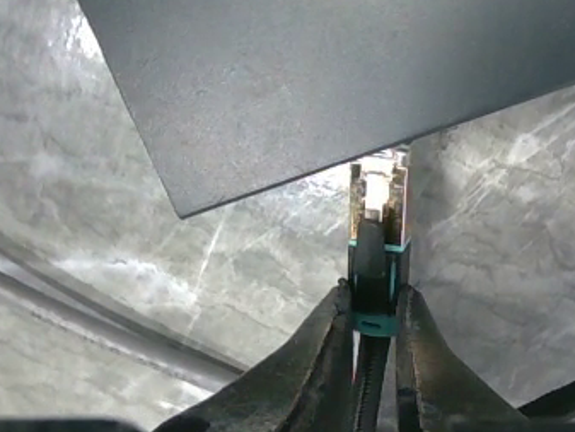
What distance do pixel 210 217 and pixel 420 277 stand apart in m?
0.05

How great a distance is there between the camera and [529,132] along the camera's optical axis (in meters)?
0.14

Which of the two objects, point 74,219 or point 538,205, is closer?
point 538,205

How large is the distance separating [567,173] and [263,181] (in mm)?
63

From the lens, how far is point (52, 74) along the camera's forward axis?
0.549ft

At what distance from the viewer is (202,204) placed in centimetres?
13.5

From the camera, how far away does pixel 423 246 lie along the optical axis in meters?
0.15

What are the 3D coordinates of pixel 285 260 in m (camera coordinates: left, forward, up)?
(0.000, 0.163, -0.011)

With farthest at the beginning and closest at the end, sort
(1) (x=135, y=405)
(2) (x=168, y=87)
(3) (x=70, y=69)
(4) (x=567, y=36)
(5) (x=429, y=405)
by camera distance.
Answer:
(1) (x=135, y=405) → (3) (x=70, y=69) → (2) (x=168, y=87) → (4) (x=567, y=36) → (5) (x=429, y=405)

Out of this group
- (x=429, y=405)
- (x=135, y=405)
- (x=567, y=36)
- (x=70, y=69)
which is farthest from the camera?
(x=135, y=405)

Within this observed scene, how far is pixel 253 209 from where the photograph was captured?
16.1 cm

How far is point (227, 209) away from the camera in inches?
6.44

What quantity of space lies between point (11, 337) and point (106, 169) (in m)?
0.06

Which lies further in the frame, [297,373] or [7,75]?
[7,75]

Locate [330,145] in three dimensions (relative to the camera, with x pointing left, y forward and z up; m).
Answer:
(-0.008, 0.123, 0.013)

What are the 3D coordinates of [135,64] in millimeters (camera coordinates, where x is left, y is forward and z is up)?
(28, 131, 28)

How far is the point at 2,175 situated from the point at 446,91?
0.12m

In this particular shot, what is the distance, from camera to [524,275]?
5.70 inches

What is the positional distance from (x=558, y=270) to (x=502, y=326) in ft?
0.06

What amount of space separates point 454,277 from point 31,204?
10.8 cm

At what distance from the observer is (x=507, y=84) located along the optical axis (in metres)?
0.11

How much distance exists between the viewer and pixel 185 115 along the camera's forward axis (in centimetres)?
13.0

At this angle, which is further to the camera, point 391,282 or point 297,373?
point 391,282
